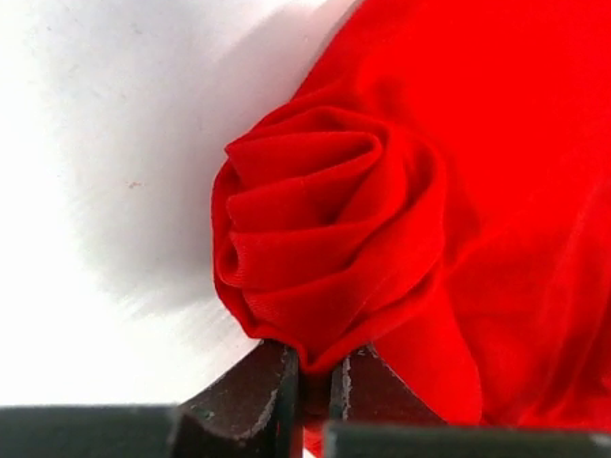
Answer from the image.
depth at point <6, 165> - 12cm
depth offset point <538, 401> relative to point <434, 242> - 11cm
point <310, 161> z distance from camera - 12cm
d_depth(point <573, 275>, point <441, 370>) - 3cm
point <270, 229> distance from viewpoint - 12cm
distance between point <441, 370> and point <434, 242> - 6cm
